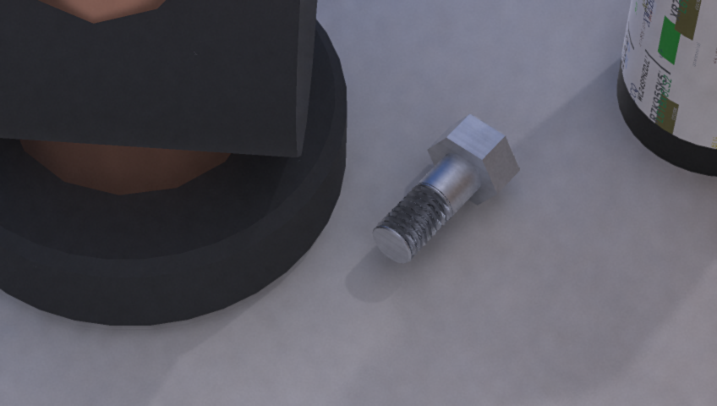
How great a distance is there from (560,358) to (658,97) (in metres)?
0.095

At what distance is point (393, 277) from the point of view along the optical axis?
73.6 cm

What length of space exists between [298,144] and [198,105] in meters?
0.041

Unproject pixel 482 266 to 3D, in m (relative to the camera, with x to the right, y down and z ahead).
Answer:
(0.040, 0.020, 0.739)

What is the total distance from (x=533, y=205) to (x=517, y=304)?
0.040 metres

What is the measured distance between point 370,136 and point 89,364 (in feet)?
0.419

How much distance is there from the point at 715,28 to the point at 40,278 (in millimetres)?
223

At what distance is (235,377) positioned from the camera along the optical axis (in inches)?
28.04

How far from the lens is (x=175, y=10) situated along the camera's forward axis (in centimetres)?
63.7

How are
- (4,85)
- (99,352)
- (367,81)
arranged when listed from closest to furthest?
(4,85), (99,352), (367,81)

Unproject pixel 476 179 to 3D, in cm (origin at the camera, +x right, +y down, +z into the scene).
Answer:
(3.8, -0.8, 74.0)

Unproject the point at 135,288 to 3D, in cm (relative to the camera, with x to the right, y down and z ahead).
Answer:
(-6.9, 2.6, 70.1)

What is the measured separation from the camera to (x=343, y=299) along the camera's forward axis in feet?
2.397

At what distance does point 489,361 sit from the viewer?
2.355ft

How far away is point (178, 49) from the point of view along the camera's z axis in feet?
2.100

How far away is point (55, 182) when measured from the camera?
2.336ft

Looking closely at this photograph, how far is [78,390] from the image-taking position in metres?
0.708

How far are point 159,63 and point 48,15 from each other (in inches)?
1.32

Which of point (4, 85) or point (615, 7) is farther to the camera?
point (615, 7)

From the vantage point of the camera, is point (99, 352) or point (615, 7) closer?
point (99, 352)

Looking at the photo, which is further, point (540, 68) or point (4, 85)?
point (540, 68)

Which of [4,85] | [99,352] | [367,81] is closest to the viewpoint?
[4,85]

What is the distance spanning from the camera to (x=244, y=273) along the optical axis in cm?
71.4
